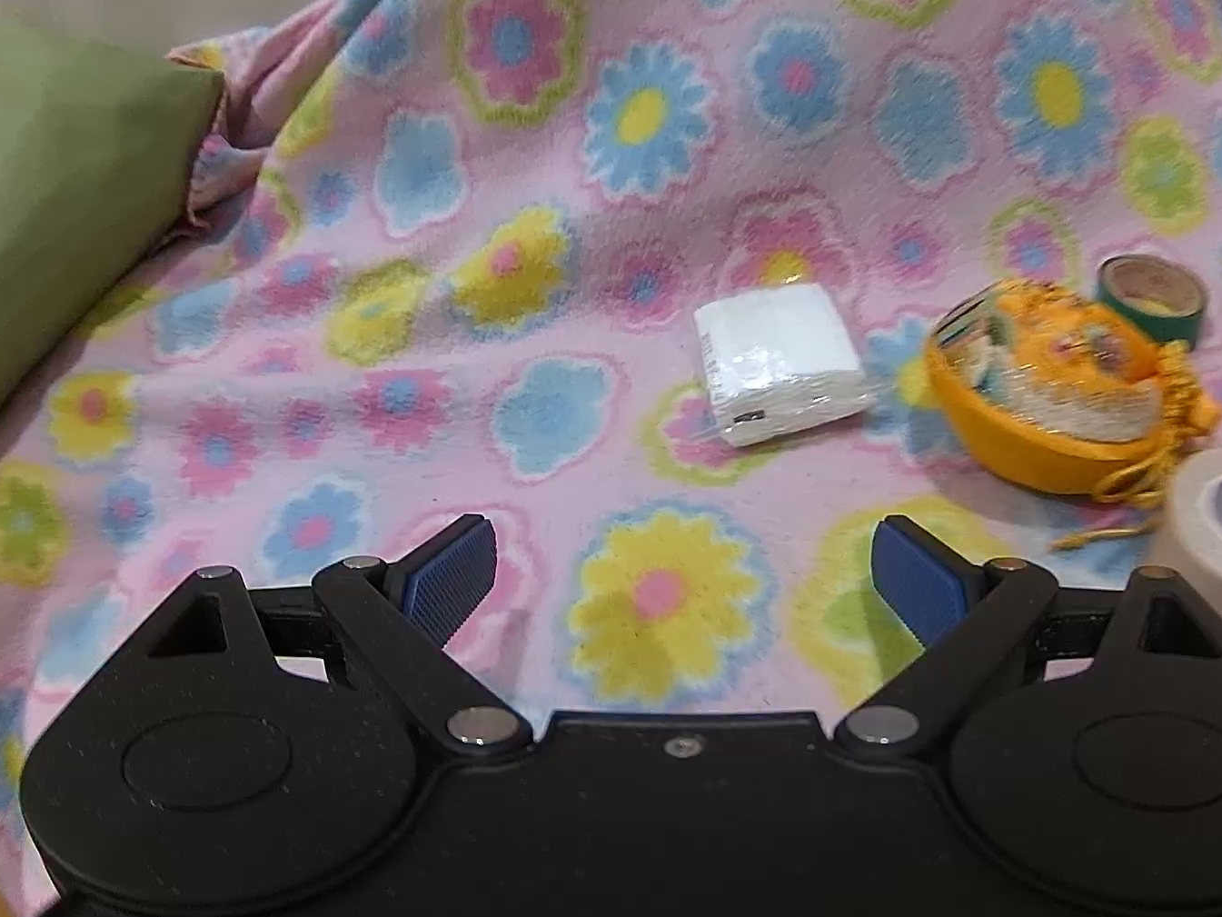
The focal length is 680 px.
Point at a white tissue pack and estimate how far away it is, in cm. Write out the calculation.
Position in the image: (782, 367)
Opposite edges: (706, 381), (850, 338)
Span in the image = √((850 - 706)² + (381 - 338)²) = 150 px
True span ≈ 4.8 cm
Distance = focal length × true span / span in the image = 680 × 4.8 / 150 = 21.8 cm
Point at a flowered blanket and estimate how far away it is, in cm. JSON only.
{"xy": [904, 43], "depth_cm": 25.6}
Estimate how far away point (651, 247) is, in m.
0.275
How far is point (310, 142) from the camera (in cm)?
30.0
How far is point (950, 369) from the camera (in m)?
0.173
